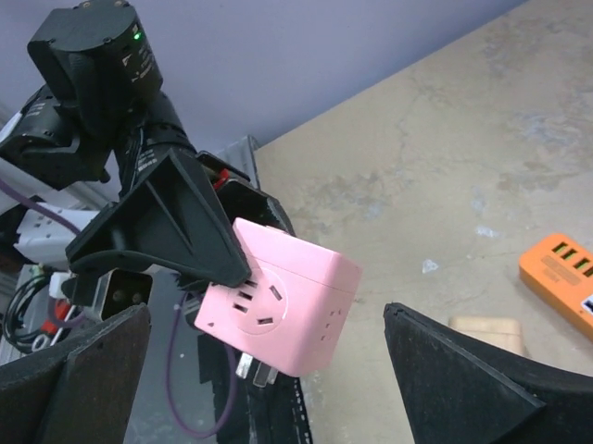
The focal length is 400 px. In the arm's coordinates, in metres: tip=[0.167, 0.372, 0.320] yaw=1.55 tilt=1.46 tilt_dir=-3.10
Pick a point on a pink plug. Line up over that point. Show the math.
Pink plug: at (277, 316)
Spot straight below the gripper: (310, 333)
Offset right in the image ≈ -0.012 m
Offset up in the image ≈ 0.008 m
Image right, in the arm's axes = (cos(yaw), sin(yaw)) = (cos(1.55), sin(1.55)) = (0.021, 1.000)
Image up, in the arm's axes = (-sin(yaw), cos(yaw)) = (-1.000, 0.021)
Move = offset right × image right + offset up × image up = -0.012 × (0.021, 1.000) + 0.008 × (-1.000, 0.021) = (-0.008, -0.012) m
Target = tip + move = (0.167, 0.372) + (-0.008, -0.012) = (0.159, 0.360) m
Length of the move = √((-0.008)² + (-0.012)²) = 0.014 m
Lined up before the move (within 0.02 m)? 0.014 < 0.02, so yes
